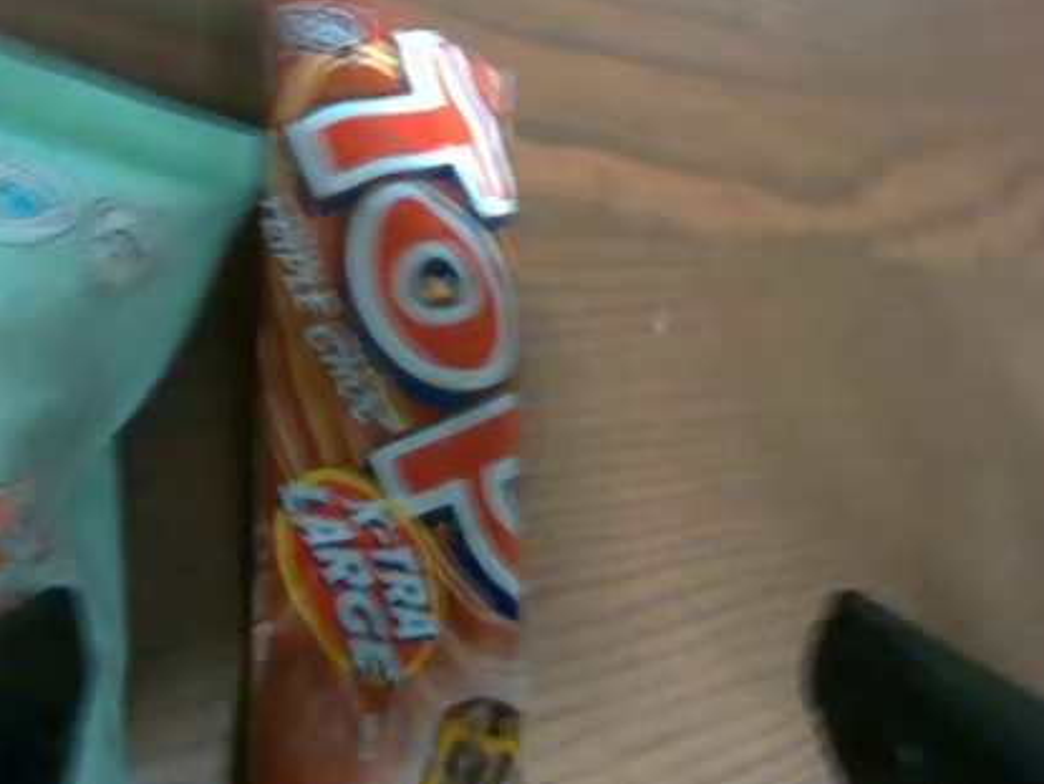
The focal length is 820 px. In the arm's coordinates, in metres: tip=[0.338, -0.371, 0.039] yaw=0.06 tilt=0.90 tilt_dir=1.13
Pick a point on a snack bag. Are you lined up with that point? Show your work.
Snack bag: pixel (384, 679)
Where the gripper would land, going straight down: (329, 630)
Offset right in the picture: about 0.009 m
Offset up in the picture: about -0.007 m
Picture right, in the arm's axes = (cos(yaw), sin(yaw)) = (cos(0.06), sin(0.06)) = (0.998, 0.060)
Picture up, in the arm's axes = (-sin(yaw), cos(yaw)) = (-0.060, 0.998)
Move = offset right * picture right + offset up * picture up = 0.009 * (0.998, 0.060) + (-0.007) * (-0.060, 0.998) = (0.009, -0.006) m
Goal = tip + move = (0.338, -0.371) + (0.009, -0.006) = (0.347, -0.377) m
Distance to move = sqrt(0.009^2 + (-0.006)^2) = 0.011 m
Lined up (within 0.02 m)? 0.011 < 0.02, so yes
